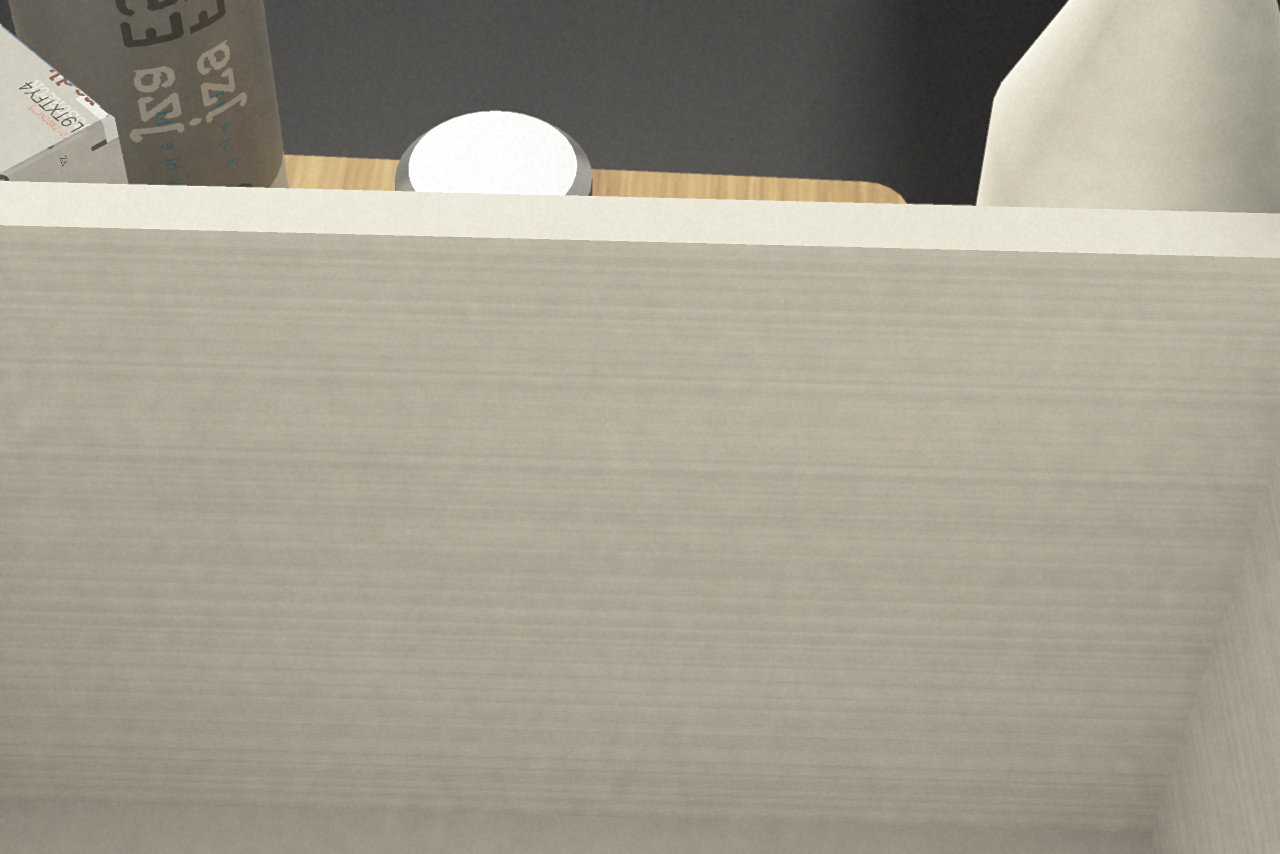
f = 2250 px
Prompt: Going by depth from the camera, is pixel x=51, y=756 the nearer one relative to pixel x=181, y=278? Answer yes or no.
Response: No.

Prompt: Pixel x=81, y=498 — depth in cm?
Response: Roughly 52 cm.

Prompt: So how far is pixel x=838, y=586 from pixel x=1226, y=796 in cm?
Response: My estimate is 11 cm.

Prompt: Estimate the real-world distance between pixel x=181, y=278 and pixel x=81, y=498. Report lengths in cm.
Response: I'd say 8 cm.

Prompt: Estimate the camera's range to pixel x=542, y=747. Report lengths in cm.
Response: Somewhere near 60 cm.

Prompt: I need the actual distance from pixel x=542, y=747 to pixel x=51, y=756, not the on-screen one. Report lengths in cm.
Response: Roughly 13 cm in a straight line.

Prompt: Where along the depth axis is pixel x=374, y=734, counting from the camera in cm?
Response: It's roughly 59 cm from the lens.

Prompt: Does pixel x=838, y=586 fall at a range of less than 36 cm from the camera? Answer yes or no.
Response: No.

